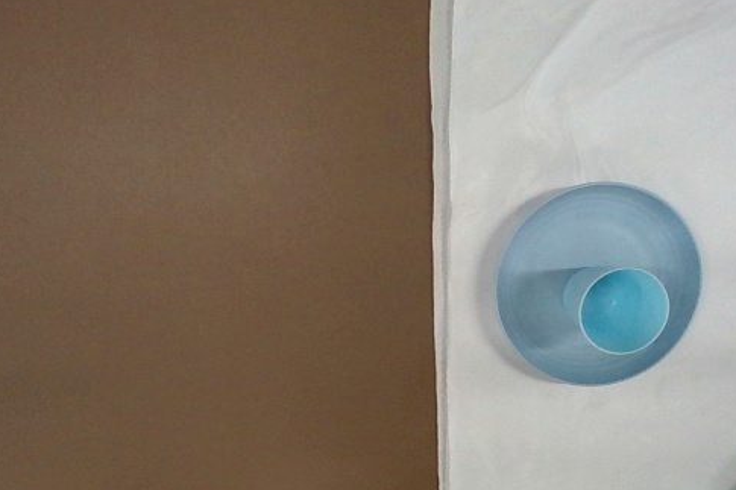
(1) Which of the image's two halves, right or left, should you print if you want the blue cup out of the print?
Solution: left
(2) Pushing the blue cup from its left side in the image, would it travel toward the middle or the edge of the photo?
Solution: the edge
